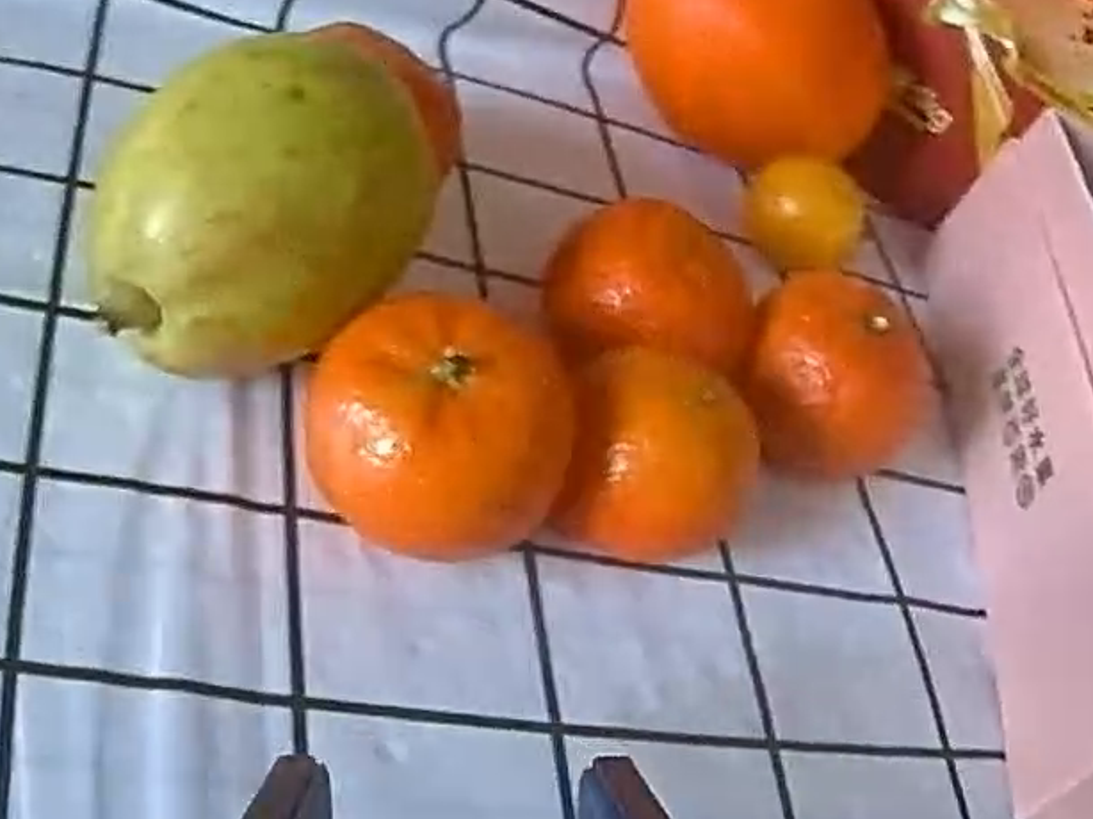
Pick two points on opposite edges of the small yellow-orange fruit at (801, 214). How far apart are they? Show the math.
True span ≈ 3.3 cm
Edges: (744, 214), (866, 214)
Span in pixels = 866 − 744 = 122 px
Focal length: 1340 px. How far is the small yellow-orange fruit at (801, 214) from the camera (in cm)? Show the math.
Depth = focal length × true span ÷ span in pixels = 1340 × 3.3 ÷ 122 = 36.2 cm
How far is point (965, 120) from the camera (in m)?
0.375
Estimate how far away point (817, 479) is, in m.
0.302
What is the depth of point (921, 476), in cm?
32.0
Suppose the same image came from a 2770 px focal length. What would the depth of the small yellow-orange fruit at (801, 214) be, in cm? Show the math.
Depth = focal length × true span ÷ span in pixels = 2770 × 3.3 ÷ 122 = 74.9 cm
